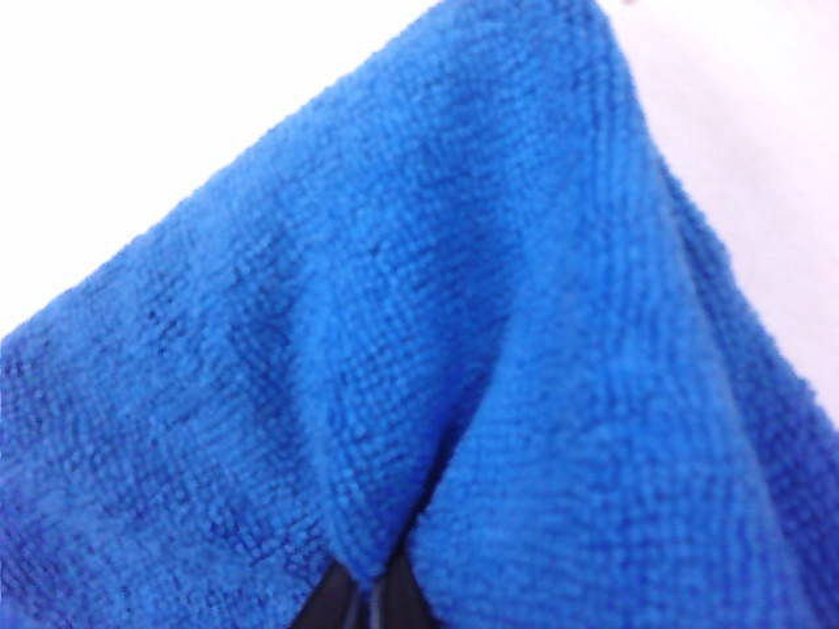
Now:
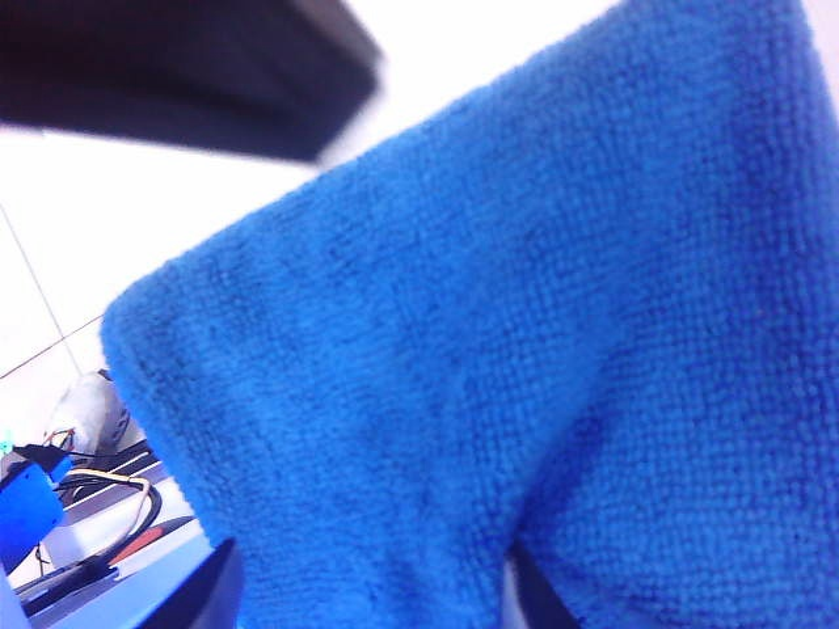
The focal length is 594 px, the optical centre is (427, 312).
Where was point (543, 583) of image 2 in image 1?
on the gripper
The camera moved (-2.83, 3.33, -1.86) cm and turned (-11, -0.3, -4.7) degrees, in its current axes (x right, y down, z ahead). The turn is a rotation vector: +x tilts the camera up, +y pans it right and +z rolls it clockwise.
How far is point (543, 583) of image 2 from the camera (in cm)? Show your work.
Match in image 1: it moves with the camera, so can't triangulate
Depth by eye ≈ 8.6 cm
